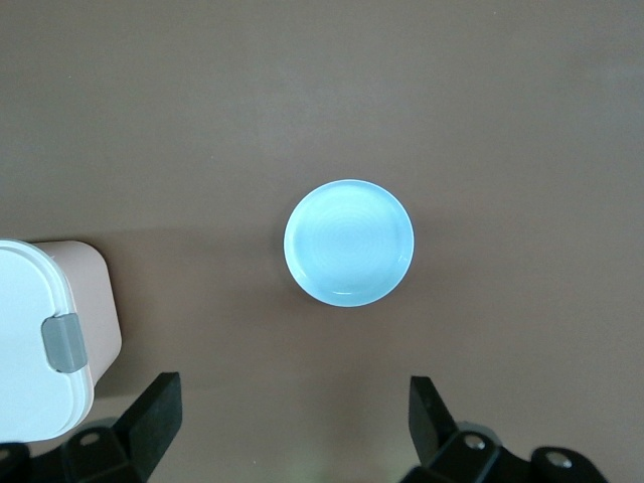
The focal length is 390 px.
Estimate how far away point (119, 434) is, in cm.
11.4
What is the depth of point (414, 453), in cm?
63.7
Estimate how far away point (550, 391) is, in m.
0.622
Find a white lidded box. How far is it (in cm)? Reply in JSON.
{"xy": [41, 331], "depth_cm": 41.8}
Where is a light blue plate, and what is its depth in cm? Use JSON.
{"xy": [347, 240], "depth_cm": 56.4}
